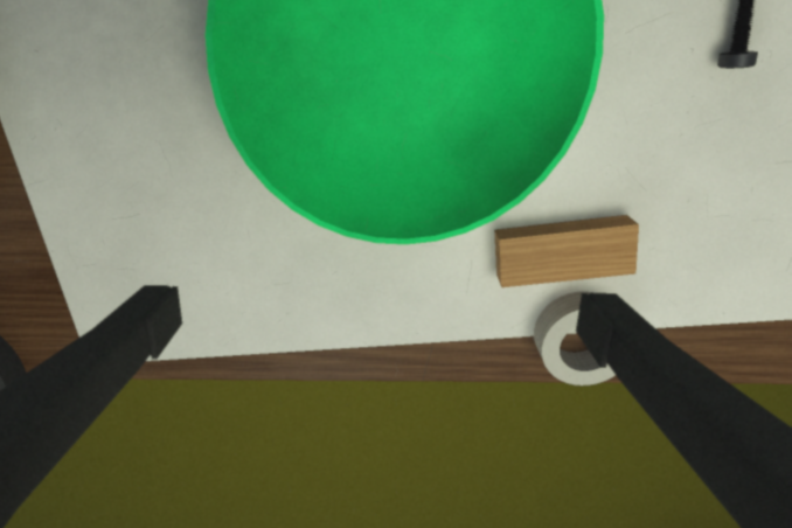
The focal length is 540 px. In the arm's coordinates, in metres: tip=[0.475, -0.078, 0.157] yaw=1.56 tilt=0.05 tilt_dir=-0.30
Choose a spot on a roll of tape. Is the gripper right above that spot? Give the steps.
Roll of tape: pixel (550, 339)
Spot straight below the gripper: (384, 161)
Offset right in the image ≈ 0.095 m
Offset up in the image ≈ -0.096 m
Image right, in the arm's axes = (cos(yaw), sin(yaw)) = (cos(1.56), sin(1.56)) = (0.011, 1.000)
Image up, in the arm's axes = (-sin(yaw), cos(yaw)) = (-1.000, 0.011)
Move = offset right × image right + offset up × image up = 0.095 × (0.011, 1.000) + (-0.096) × (-1.000, 0.011) = (0.097, 0.094) m
New position = tip + move = (0.475, -0.078) + (0.097, 0.094) = (0.572, 0.016) m
Length of the move = √(0.097² + 0.094²) = 0.135 m
Lined up (within 0.02 m)? 0.135 ≥ 0.02, so no
